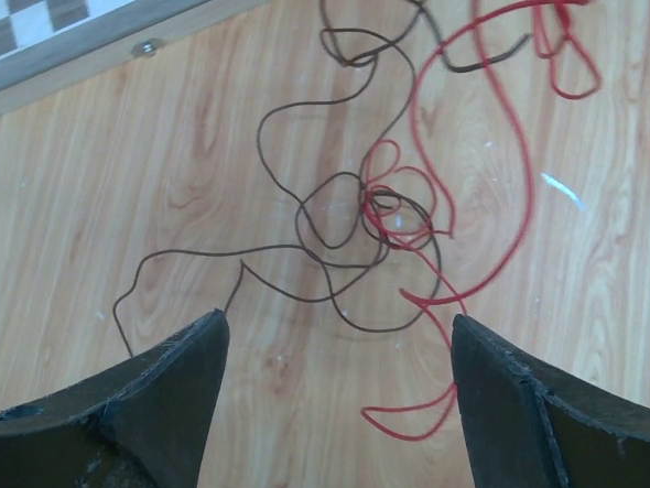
fingertip-to-chessboard at <30, 44> distance ... 36 centimetres.
